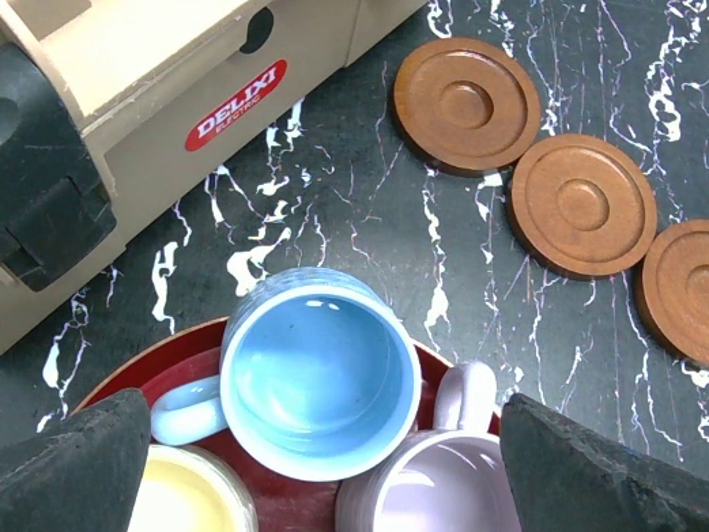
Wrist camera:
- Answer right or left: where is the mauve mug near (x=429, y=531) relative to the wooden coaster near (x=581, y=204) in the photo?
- left
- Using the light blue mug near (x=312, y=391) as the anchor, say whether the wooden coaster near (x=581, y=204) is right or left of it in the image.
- right
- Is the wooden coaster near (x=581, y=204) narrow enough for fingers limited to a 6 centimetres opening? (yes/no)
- no
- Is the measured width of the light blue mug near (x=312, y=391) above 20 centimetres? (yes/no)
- no
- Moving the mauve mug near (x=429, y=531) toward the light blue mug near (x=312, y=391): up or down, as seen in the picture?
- up
